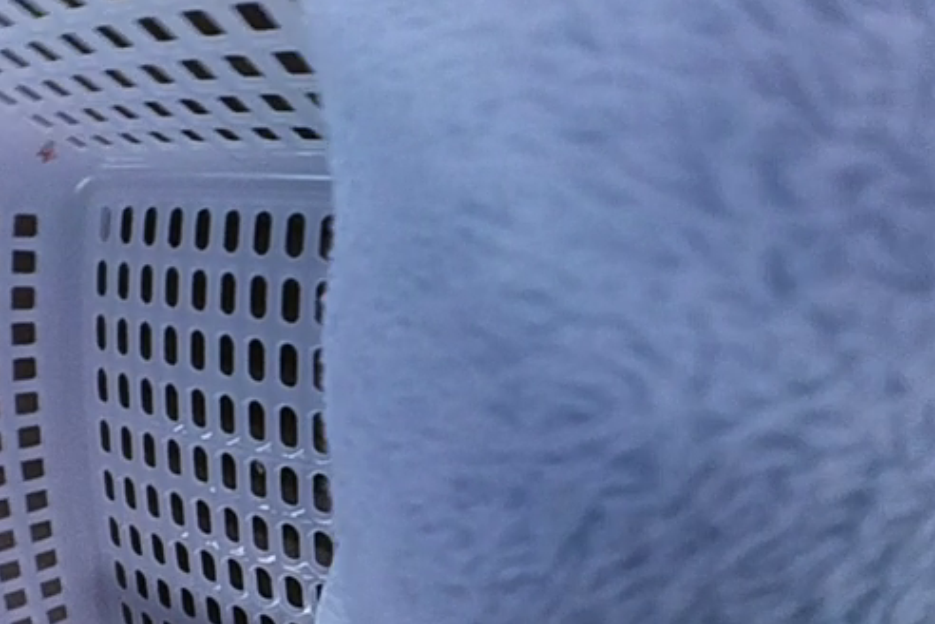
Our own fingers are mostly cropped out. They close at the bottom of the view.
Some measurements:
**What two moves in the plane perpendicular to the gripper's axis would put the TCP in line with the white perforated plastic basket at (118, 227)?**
11.5 cm to the left, 3.3 cm up

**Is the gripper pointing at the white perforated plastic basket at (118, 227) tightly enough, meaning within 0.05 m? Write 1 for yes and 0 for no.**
0

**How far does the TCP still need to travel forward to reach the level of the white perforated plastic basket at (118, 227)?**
Approx. 8.7 cm

